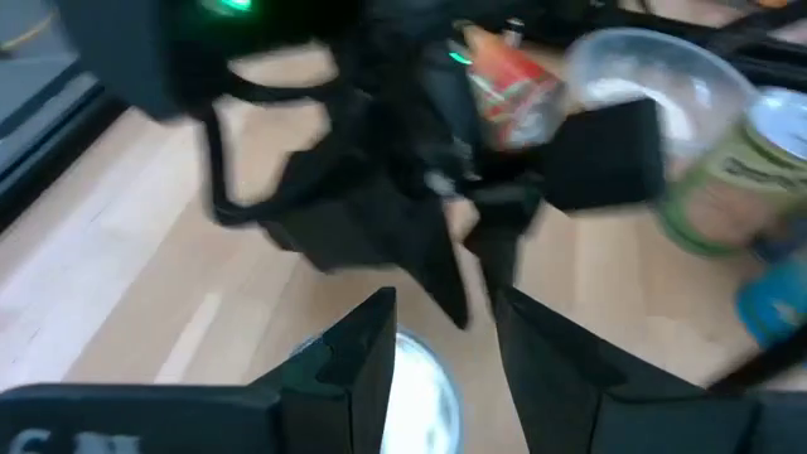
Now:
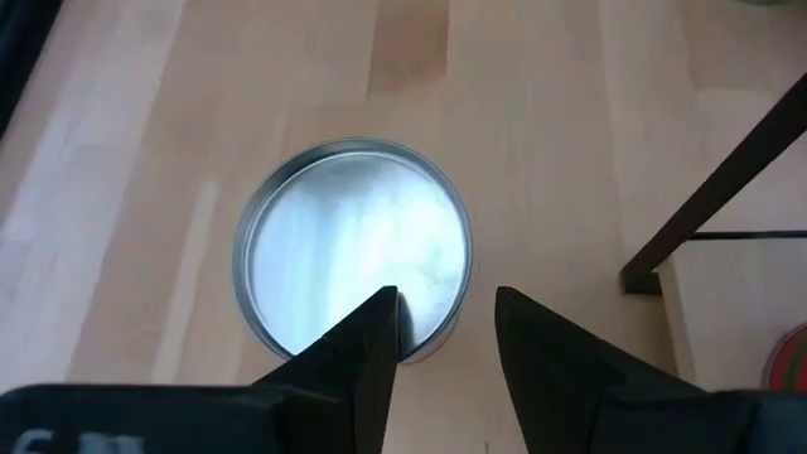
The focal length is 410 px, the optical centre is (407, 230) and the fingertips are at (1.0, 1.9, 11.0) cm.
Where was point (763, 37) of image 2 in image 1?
[703, 281]
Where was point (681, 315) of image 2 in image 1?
out of view
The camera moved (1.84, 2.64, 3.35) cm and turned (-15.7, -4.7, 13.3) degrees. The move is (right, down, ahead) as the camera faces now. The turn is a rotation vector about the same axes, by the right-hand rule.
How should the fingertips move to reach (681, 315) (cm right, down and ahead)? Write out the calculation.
Match in image 1: out of view, so can't triangulate
Depth by eye: about 14.8 cm
Right of the camera = (x - centre x) * depth / focal length = (681 - 407) * 14.8 / 410 = 9.9 cm
Down from the camera = (y - centre y) * depth / focal length = (315 - 230) * 14.8 / 410 = 3.1 cm
From the fingertips = (right, down, depth) - fingertips = (9.9, 3.1, 14.8) - (1.0, 1.9, 11.0) = (8.9, 1.2, 3.8) cm
Between the fingers? no
